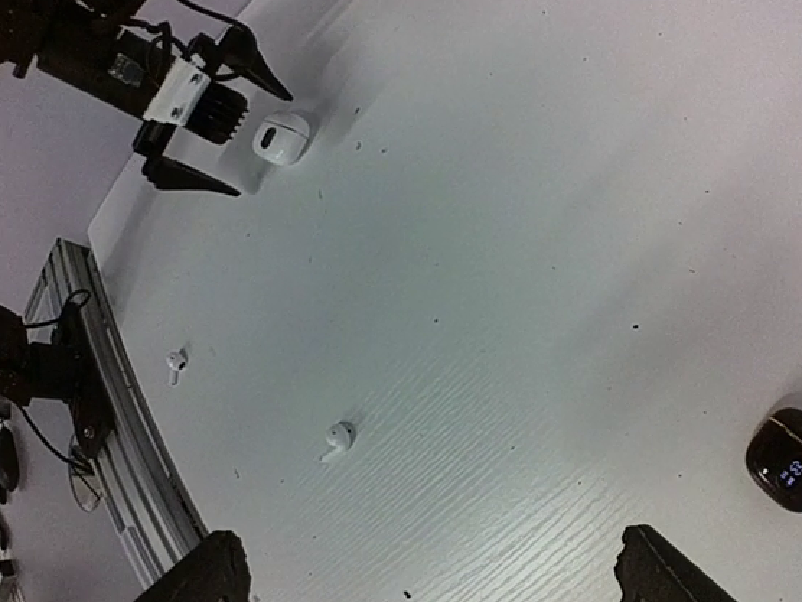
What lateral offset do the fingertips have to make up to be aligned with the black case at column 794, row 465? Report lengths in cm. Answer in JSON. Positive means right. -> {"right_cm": 18.0}
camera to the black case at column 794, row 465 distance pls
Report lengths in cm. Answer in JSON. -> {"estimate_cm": 19.5}
